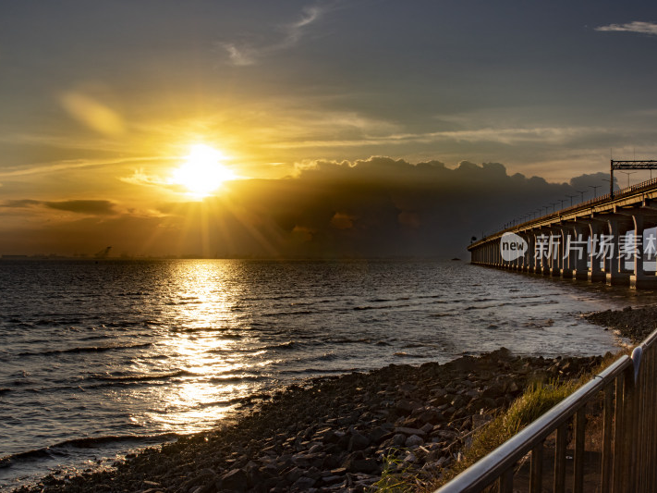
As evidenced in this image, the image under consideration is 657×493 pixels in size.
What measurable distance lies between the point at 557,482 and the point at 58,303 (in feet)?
241

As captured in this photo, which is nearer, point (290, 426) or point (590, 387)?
point (590, 387)

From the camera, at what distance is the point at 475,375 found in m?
18.6

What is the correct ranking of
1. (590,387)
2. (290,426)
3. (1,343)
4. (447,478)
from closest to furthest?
(590,387), (447,478), (290,426), (1,343)

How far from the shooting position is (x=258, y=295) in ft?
250

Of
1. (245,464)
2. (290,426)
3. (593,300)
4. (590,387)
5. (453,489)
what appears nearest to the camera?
(453,489)

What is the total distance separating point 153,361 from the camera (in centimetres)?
2781

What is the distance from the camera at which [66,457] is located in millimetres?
13945

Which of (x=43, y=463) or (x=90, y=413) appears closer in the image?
(x=43, y=463)

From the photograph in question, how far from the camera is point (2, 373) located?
84.0 ft

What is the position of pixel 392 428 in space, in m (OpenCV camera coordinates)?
(1.42, 4.06, 12.73)

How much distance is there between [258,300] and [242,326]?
88.9 feet

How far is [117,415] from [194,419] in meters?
2.65

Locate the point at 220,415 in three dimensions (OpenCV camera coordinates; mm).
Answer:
(-3194, 5002, 16961)

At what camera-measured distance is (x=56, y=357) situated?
1164 inches

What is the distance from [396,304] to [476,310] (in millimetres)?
9398

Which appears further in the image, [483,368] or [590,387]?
[483,368]

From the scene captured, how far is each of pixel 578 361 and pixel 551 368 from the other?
5.70 ft

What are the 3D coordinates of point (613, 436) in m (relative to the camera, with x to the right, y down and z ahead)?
(2.04, 1.36, 4.08)

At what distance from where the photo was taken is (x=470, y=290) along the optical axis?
7503cm

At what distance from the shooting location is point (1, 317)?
52176 mm

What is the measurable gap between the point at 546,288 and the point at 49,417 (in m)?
69.8

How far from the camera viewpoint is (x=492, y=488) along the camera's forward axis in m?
5.55
